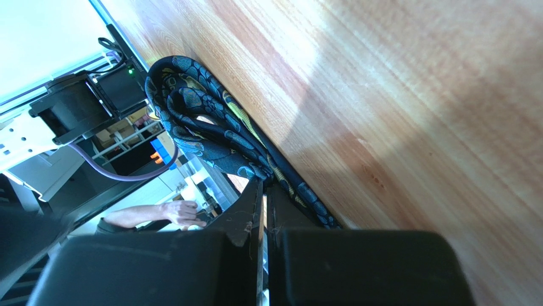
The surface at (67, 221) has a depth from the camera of eighteen centimetres.
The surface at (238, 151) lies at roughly fifteen centimetres from the camera.
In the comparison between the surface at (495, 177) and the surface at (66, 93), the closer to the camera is the surface at (495, 177).
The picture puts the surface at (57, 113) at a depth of thirty-eight centimetres.
